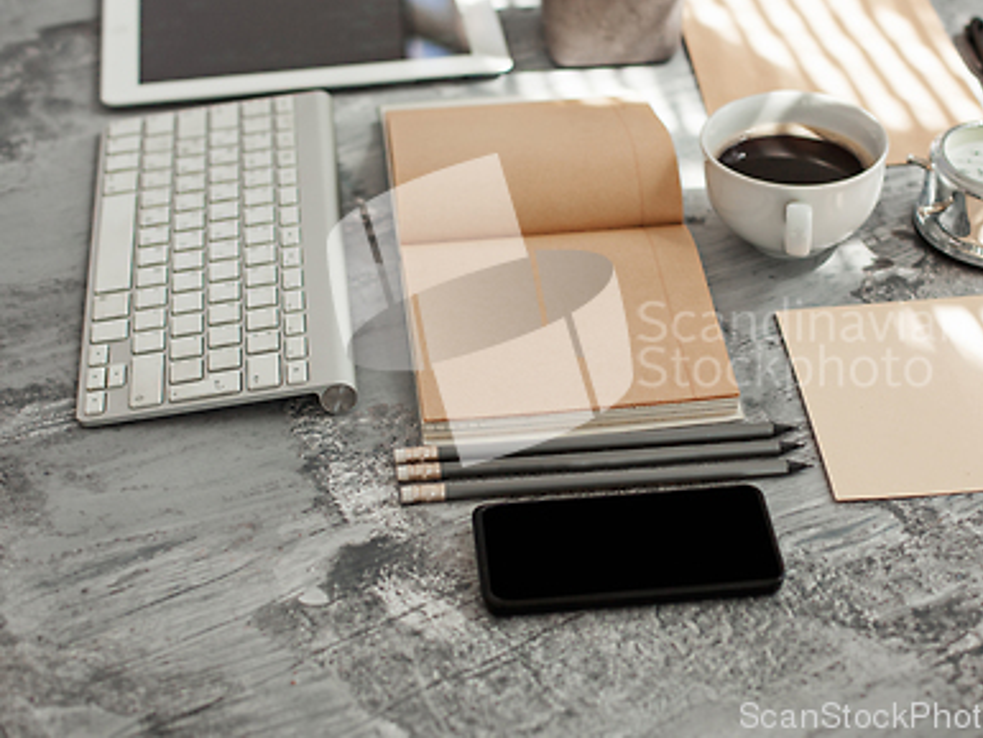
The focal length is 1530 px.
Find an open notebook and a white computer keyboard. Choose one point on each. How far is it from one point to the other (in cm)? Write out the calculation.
Open notebook: pixel (550, 271), depth: about 77.4 cm
White computer keyboard: pixel (215, 264), depth: about 78.0 cm
Offset in the image plane: about 17.1 cm
Depth offset = 78.0 - 77.4 = 0.6 cm
Straight-line distance = sqrt(offset in the image plane^2 + depth offset^2) = sqrt(17.1^2 + 0.6^2) = 17.1 cm
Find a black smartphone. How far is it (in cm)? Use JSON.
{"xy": [626, 550], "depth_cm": 66.6}
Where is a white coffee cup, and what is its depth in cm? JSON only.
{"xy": [795, 203], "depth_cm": 76.1}
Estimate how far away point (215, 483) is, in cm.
70.0
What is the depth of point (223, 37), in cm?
95.4
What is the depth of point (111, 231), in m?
0.804
